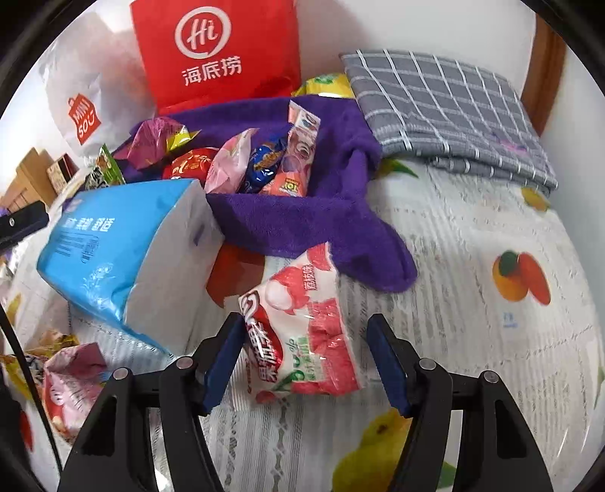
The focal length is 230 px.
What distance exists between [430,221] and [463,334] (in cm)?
9.0

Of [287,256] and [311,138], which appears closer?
[287,256]

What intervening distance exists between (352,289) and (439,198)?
0.12m

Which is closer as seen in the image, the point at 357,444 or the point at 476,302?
the point at 357,444

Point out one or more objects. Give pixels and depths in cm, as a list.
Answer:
- pink packet (231, 159): 15.8 cm
- blue candy (267, 161): 16.3 cm
- tissue pack (125, 250): 8.4 cm
- towel (340, 227): 12.6 cm
- lychee gummy bag (303, 329): 9.1 cm

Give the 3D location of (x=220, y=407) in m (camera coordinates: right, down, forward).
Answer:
(-0.045, 0.078, 0.097)

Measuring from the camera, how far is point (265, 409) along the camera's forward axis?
0.320 ft

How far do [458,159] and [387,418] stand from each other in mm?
238

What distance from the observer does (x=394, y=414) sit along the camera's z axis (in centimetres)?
9.2

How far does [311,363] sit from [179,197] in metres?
0.10

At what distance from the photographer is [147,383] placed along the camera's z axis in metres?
0.06

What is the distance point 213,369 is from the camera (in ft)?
0.23

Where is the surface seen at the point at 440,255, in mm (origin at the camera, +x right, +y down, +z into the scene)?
(93, -2, 145)

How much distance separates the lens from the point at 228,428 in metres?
0.09

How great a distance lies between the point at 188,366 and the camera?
6.8 centimetres

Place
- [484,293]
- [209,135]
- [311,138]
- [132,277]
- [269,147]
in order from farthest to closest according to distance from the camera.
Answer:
1. [209,135]
2. [311,138]
3. [269,147]
4. [484,293]
5. [132,277]

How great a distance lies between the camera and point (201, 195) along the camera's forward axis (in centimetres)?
12.3

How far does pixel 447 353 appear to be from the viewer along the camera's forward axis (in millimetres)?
107
